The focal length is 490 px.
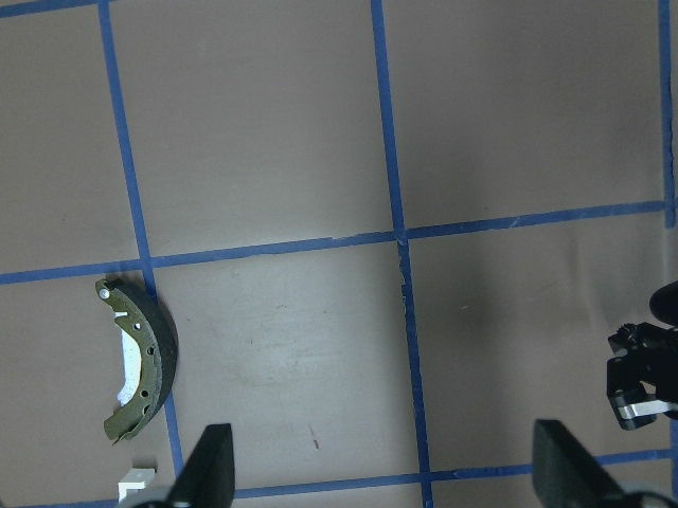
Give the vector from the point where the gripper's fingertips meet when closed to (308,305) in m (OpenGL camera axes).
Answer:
(-0.045, 0.009, -0.301)

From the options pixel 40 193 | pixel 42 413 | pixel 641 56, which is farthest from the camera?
pixel 42 413

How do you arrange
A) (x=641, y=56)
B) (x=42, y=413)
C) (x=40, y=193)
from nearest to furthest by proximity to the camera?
(x=641, y=56) < (x=40, y=193) < (x=42, y=413)

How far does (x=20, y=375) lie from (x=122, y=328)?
0.127m

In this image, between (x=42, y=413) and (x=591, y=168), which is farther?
(x=42, y=413)

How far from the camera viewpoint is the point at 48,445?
1.605 feet

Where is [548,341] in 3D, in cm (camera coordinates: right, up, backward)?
(19.1, -8.3, -45.8)

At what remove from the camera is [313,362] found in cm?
46.9

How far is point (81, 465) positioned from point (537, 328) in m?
0.469

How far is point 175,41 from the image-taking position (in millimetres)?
434

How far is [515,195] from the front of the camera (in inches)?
17.40

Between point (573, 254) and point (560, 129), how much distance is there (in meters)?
0.113

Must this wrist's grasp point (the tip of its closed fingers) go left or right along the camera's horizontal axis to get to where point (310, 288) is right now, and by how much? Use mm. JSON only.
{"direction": "left", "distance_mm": 43}

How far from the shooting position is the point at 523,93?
1.411ft

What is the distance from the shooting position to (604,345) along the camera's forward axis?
45.7cm

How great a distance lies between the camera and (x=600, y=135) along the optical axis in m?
0.433

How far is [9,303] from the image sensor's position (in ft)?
1.545

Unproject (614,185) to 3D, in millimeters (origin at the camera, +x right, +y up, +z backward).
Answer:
(243, 60, -438)

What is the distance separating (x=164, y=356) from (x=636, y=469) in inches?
18.23

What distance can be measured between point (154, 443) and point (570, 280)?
43.0cm

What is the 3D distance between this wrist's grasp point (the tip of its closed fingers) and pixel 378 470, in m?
0.357

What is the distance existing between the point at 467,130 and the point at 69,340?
1.393 ft

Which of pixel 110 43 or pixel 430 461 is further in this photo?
pixel 430 461

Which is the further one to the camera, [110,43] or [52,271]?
[52,271]

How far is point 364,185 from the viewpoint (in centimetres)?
44.5

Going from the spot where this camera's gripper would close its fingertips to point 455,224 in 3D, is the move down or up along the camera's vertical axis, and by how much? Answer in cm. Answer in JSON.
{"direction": "up", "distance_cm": 8.4}

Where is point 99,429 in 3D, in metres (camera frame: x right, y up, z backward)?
(-0.243, -0.175, -0.485)
